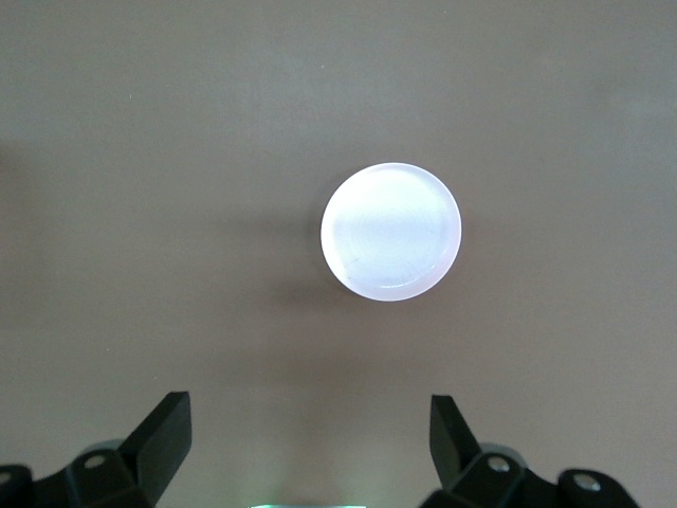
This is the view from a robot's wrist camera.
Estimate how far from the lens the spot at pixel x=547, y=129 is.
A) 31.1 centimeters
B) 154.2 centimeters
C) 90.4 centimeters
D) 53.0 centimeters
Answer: D) 53.0 centimeters
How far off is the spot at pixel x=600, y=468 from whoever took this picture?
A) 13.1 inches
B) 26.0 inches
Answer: B) 26.0 inches
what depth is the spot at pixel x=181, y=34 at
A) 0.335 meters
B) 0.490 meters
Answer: B) 0.490 meters
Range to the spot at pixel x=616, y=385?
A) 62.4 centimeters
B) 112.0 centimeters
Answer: A) 62.4 centimeters
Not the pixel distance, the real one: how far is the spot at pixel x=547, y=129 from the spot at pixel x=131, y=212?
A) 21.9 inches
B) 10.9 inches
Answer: A) 21.9 inches
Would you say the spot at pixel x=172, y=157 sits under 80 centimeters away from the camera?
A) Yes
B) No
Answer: A) Yes
